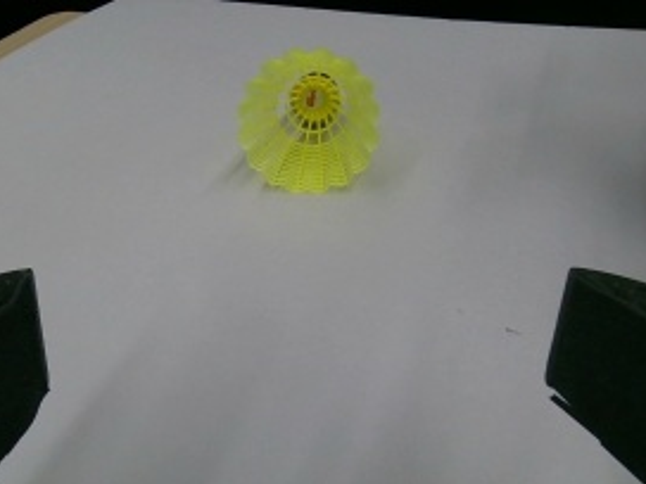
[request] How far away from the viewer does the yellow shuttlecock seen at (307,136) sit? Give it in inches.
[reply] Roughly 9.8 inches
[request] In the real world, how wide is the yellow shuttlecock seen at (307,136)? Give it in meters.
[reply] Roughly 0.063 meters
